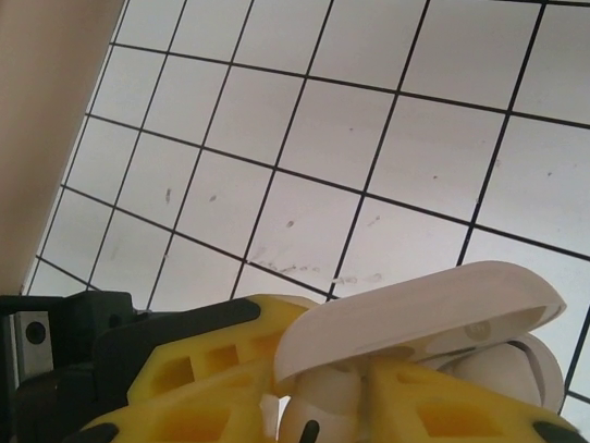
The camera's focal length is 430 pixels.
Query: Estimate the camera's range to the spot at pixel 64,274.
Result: About 55.6 cm
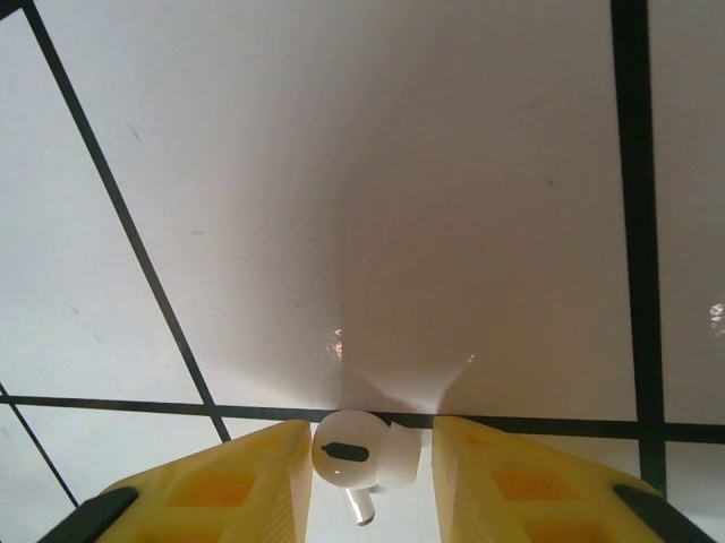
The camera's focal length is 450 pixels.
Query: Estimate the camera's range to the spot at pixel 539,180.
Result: About 6.6 cm
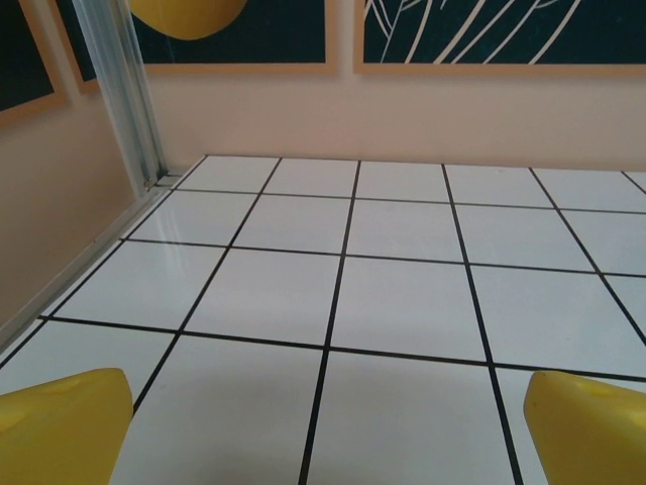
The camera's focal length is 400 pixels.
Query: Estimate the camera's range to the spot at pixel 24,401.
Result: About 7.4 cm
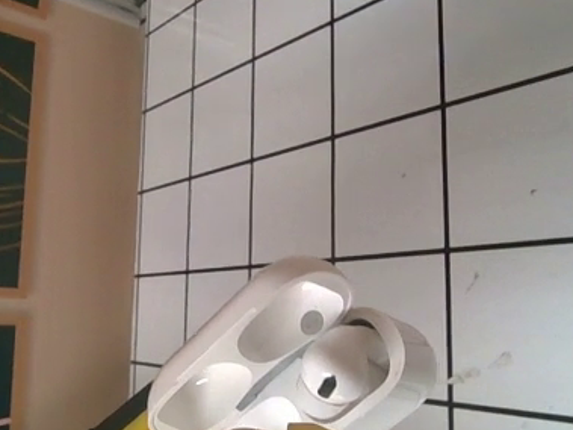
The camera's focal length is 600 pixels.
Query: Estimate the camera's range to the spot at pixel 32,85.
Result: About 72.0 cm
